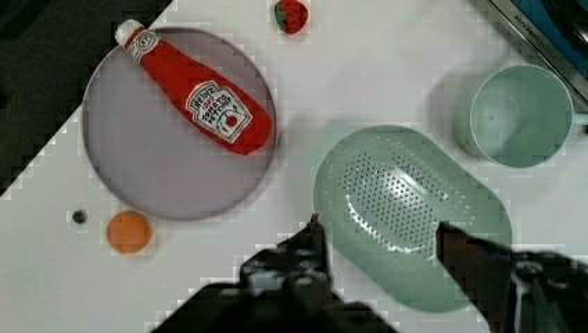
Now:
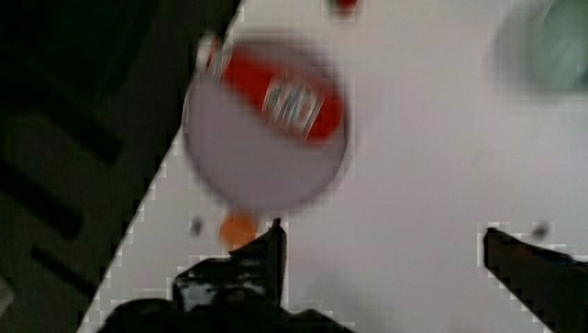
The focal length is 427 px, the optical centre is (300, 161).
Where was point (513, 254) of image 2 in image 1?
on the gripper
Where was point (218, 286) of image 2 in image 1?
on the gripper
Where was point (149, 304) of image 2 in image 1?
on the gripper
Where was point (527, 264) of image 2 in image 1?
on the gripper
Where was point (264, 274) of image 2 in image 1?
on the gripper
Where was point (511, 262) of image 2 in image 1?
on the gripper
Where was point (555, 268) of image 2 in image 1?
on the gripper
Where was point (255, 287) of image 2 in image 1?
on the gripper
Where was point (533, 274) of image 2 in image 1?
on the gripper
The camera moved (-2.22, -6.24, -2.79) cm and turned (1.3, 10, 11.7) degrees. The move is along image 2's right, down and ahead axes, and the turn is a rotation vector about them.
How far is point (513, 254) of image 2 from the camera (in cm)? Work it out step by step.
In image 1: it moves with the camera, so can't triangulate
Depth by eye ≈ 15.1 cm
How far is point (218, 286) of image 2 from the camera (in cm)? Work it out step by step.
In image 1: it moves with the camera, so can't triangulate
Depth by eye ≈ 10.8 cm
